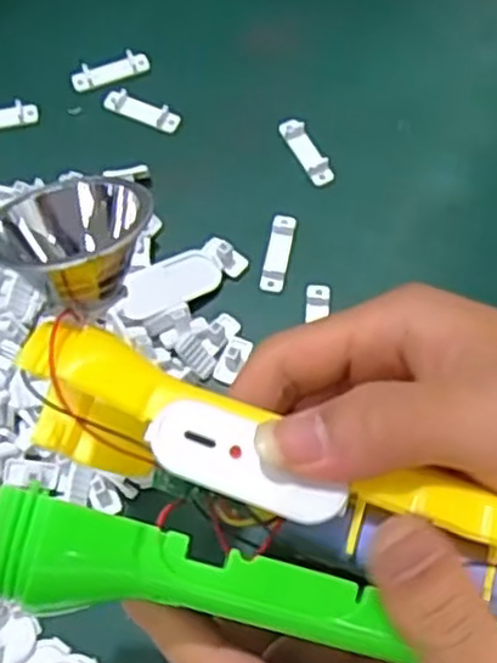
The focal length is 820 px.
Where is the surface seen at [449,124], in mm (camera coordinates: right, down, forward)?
(93, -96, 387)

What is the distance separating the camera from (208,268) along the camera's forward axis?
34.7 cm

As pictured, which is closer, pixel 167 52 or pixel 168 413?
pixel 168 413

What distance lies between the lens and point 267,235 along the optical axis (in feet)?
1.170

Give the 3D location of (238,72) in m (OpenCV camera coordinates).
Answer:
(-0.005, -0.126, 0.405)

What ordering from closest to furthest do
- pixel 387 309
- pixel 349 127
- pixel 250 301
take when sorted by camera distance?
pixel 387 309, pixel 250 301, pixel 349 127

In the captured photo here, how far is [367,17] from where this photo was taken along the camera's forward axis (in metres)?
0.418

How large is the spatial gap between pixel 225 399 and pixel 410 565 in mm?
61

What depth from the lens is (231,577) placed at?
182mm

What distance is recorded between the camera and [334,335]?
9.16 inches

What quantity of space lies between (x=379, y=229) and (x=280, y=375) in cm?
14.7

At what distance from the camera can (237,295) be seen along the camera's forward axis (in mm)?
346

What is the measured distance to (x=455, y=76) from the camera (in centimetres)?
39.9

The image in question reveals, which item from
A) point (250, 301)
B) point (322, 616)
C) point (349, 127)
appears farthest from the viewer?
point (349, 127)

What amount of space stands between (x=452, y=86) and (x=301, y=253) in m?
0.119

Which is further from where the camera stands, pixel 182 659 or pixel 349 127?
pixel 349 127

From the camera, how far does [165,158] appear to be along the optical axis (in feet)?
1.229

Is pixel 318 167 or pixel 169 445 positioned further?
pixel 318 167

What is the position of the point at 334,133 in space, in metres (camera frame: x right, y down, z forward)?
(0.040, -0.091, 0.383)

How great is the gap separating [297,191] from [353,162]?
31 mm

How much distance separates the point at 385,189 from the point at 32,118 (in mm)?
166

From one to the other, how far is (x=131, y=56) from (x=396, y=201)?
0.471ft

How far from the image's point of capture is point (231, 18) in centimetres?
42.0
